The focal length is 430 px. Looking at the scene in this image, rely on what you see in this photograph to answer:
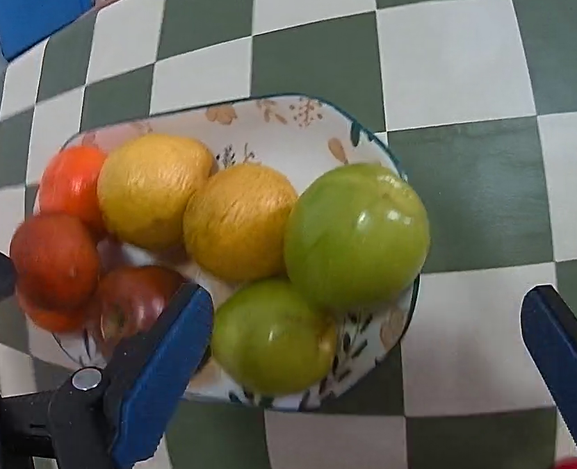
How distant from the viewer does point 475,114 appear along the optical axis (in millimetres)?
199

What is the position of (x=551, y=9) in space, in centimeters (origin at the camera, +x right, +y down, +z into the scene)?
(14.4, -12.4, 18.1)

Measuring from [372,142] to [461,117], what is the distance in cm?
5.5

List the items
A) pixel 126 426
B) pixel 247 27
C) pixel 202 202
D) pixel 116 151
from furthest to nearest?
1. pixel 247 27
2. pixel 116 151
3. pixel 202 202
4. pixel 126 426

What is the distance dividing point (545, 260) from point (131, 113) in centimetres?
28.4

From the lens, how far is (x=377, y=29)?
222mm

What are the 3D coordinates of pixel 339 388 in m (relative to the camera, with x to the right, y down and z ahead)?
(0.022, 0.074, 0.194)

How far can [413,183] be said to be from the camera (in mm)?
212

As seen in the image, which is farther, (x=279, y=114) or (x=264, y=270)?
(x=279, y=114)

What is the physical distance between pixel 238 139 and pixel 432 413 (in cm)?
18.2

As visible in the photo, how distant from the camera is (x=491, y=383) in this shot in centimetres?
19.2

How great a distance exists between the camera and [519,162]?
0.190m

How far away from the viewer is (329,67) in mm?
232

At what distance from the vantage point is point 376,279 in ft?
0.507

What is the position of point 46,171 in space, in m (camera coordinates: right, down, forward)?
(-0.159, -0.034, 0.245)

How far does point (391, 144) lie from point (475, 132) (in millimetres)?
45

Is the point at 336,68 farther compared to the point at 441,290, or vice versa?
the point at 336,68

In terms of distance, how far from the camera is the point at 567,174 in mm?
180

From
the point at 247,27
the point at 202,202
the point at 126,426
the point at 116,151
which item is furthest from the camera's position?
the point at 247,27

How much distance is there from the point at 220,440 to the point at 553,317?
0.745ft

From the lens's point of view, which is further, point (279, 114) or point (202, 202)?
point (279, 114)

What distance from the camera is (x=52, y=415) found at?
0.071 m
